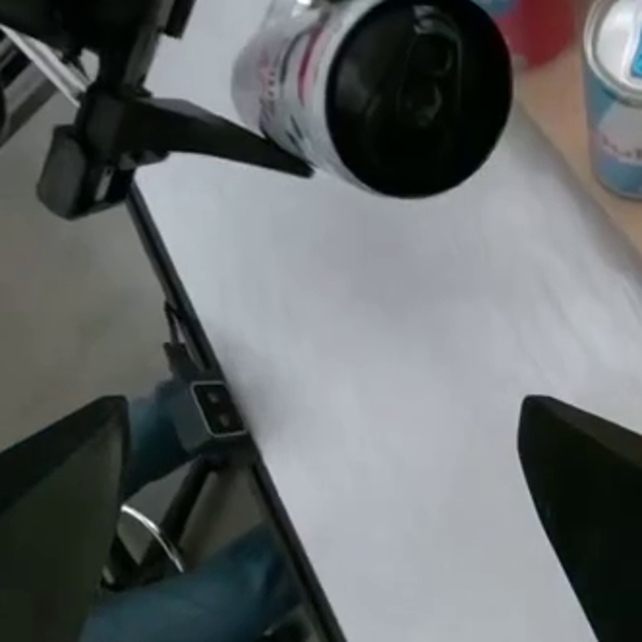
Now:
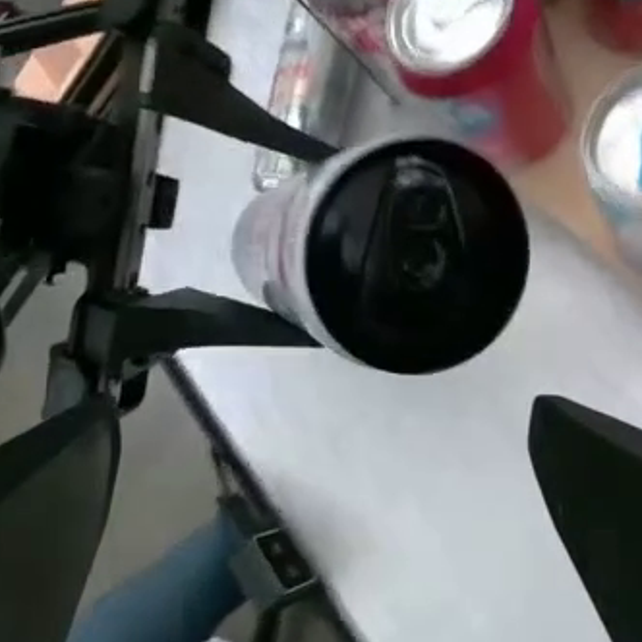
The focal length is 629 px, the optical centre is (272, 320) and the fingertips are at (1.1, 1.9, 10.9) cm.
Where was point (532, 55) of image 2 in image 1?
out of view
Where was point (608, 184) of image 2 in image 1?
[601, 64]
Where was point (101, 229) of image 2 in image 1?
[128, 20]
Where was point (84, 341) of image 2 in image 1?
[88, 126]
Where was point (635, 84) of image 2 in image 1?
out of view
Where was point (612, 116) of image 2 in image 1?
out of view
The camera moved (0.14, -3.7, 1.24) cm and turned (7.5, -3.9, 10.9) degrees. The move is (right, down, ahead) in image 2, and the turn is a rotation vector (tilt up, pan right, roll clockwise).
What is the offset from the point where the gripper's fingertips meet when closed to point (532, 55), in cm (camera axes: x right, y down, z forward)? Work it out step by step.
Same point in image 1: out of view, so can't triangulate
Depth ≈ 26.3 cm
Right of the camera ≈ 11.0 cm
Down from the camera ≈ -11.2 cm
Offset = (right, down, depth) - fingertips = (11.0, -11.2, 26.3) - (1.1, 1.9, 10.9) = (9.9, -13.1, 15.4) cm
Between the fingers? no
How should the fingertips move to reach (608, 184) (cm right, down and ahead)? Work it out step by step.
Same point in image 1: (601, 64)
Lens distortion: small
With the camera's turn undone = (601, 64) rotated by (-7.5, 3.9, -10.9) degrees = (592, 88)
Disparity in y = 88 - 184 = -96 px
Pixels from centre = 88 - 320 = -232 px
Depth = (focal length × move down - pixels from centre × move ahead) / disparity = (629 × (-3.7) - (-232) × 1.24) / (-96) = (-2327.3 - (-287.68)) / (-96) = -2039.62 / (-96) = 21.2 cm
Right of the camera = (x - centre x) × depth / focal length = (608 - 272) × 21.2 / 629 = 11.3 cm
Down from the camera = (y - centre y) × depth / focal length = (184 - 320) × 21.2 / 629 = -4.6 cm
Offset = (right, down, depth) - fingertips = (11.3, -4.6, 21.2) - (1.1, 1.9, 10.9) = (10.2, -6.5, 10.3) cm
Between the fingers? no
